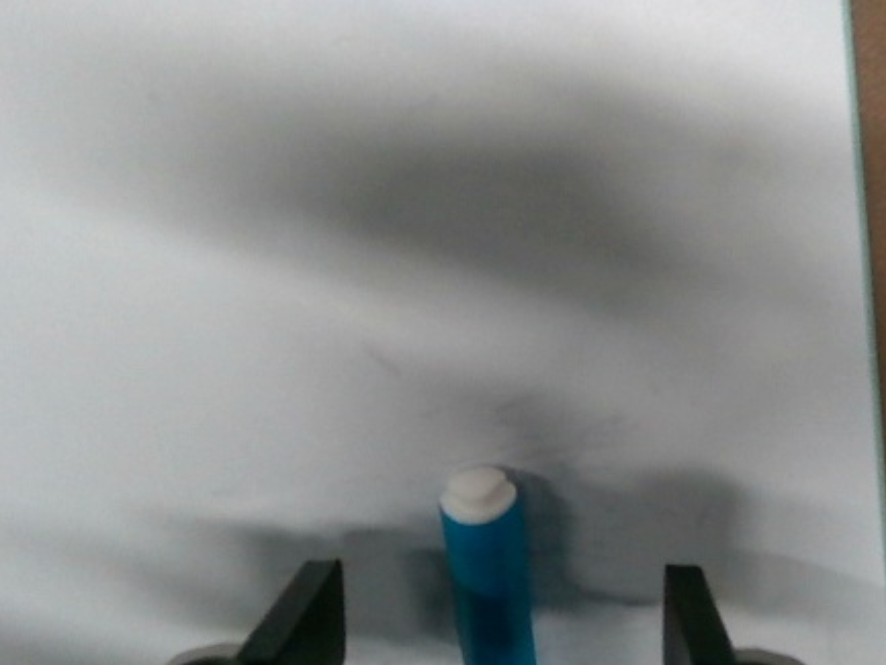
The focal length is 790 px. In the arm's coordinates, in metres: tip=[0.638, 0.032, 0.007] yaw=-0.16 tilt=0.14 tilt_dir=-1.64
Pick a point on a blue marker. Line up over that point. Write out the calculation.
Blue marker: pixel (496, 639)
Going straight down, the gripper lands at: (509, 602)
Error right in the image ≈ -0.003 m
Error up in the image ≈ -0.007 m
Image right, in the arm's axes = (cos(yaw), sin(yaw)) = (cos(-0.16), sin(-0.16)) = (0.987, -0.159)
Image up, in the arm's axes = (-sin(yaw), cos(yaw)) = (0.159, 0.987)
Move = error right · image right + error up · image up = -0.003 · (0.987, -0.159) + (-0.007) · (0.159, 0.987) = (-0.004, -0.006) m
New position = tip + move = (0.638, 0.032) + (-0.004, -0.006) = (0.634, 0.026) m
Length of the move = √((-0.004)² + (-0.006)²) = 0.007 m
Lined up before moving (within 0.02 m)? 0.007 < 0.02, so yes
